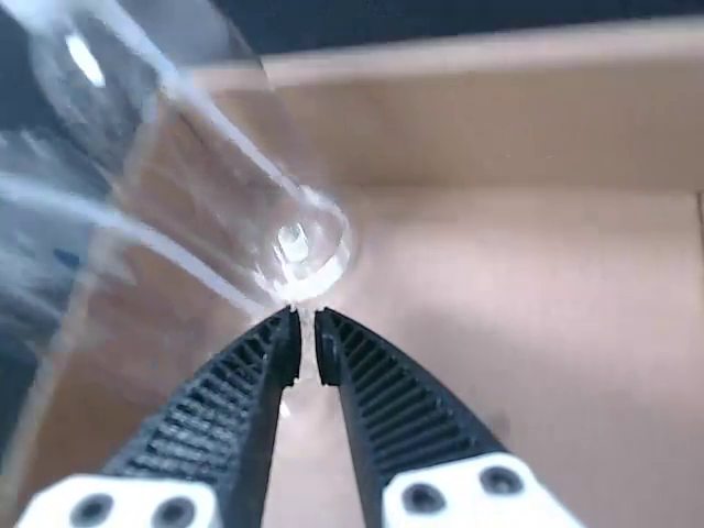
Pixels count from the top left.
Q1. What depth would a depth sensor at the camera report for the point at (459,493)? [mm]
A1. 77

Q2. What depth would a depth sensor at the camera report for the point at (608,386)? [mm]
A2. 132

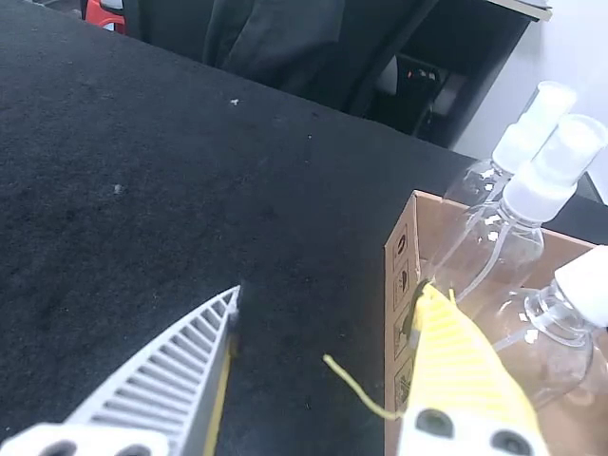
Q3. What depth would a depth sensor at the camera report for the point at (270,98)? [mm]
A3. 433

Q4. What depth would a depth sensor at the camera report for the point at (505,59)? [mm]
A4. 1575

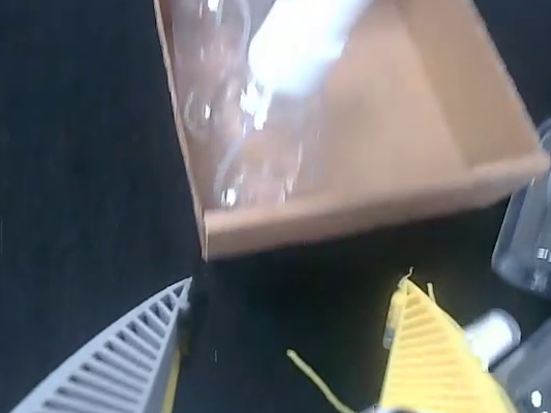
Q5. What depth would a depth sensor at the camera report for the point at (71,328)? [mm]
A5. 210

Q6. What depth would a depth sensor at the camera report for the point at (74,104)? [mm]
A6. 246

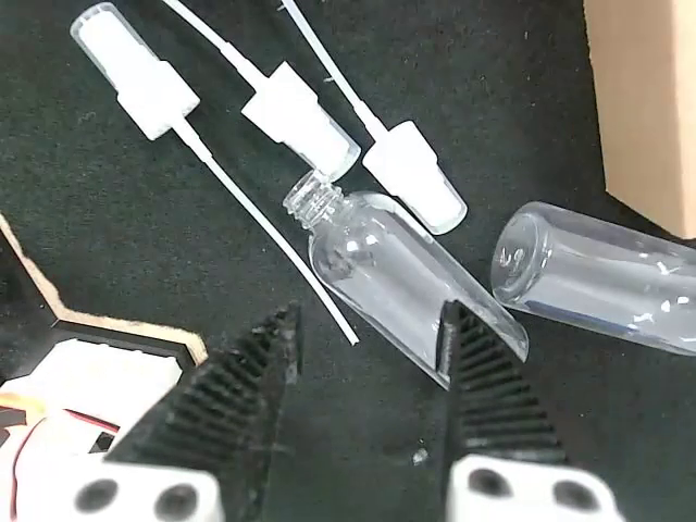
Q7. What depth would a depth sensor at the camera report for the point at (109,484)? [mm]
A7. 74

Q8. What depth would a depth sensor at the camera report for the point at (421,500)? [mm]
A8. 278

